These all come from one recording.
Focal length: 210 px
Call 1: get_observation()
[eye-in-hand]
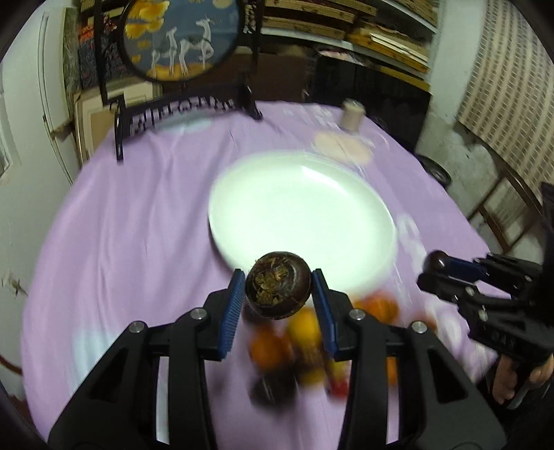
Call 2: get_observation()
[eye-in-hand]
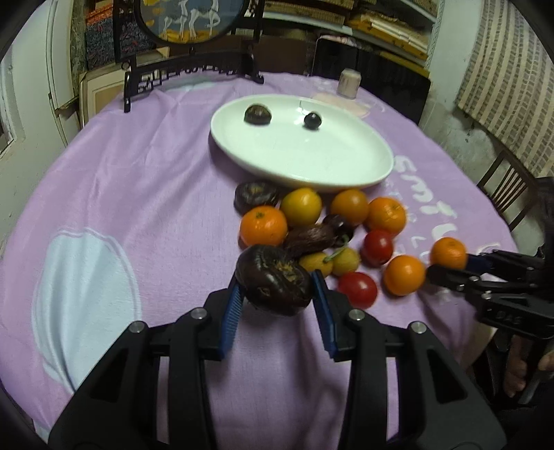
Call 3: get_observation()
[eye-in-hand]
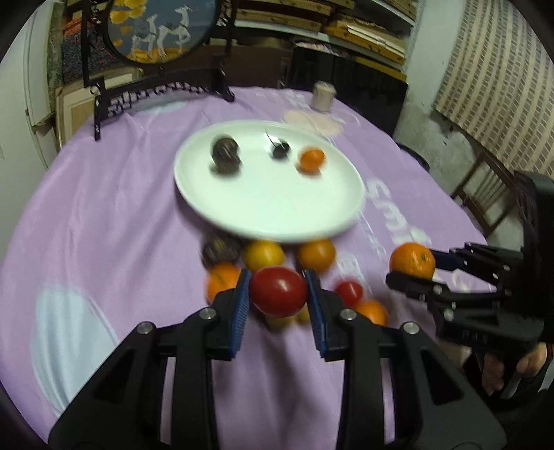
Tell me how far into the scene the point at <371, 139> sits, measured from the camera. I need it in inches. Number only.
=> 19.2
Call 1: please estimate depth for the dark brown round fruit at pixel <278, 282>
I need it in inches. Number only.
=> 4.5
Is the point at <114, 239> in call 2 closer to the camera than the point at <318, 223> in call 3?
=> Yes
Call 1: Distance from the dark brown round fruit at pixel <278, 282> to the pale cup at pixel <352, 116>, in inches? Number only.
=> 22.5
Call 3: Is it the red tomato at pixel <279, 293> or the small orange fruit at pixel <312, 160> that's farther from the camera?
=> small orange fruit
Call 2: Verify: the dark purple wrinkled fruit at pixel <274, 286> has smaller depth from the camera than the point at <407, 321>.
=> Yes
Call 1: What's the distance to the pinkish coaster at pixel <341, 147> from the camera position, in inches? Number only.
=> 18.9
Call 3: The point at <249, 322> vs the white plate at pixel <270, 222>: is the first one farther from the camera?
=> No
